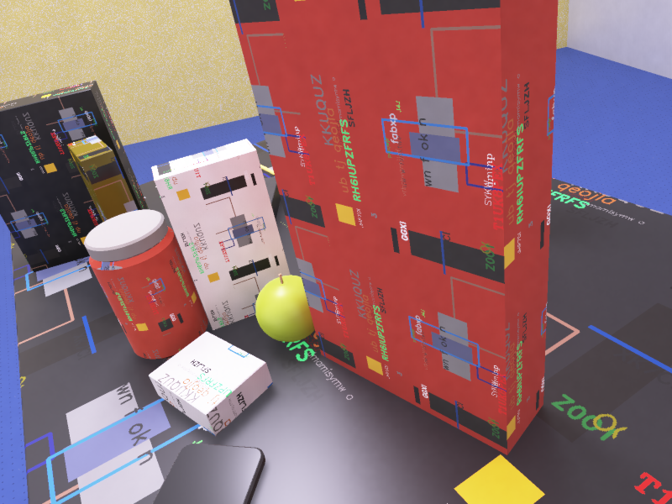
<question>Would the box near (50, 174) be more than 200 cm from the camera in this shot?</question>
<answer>No.</answer>
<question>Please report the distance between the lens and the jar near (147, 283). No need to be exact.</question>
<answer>About 47 cm from the camera.</answer>
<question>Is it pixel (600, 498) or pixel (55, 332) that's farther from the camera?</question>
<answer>pixel (55, 332)</answer>
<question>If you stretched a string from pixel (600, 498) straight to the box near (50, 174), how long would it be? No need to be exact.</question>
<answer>69 cm or so.</answer>
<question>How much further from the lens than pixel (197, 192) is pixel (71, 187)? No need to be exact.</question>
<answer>Looks like 22 cm.</answer>
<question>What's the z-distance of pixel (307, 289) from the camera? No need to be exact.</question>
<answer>Pixel (307, 289) sits about 44 cm away.</answer>
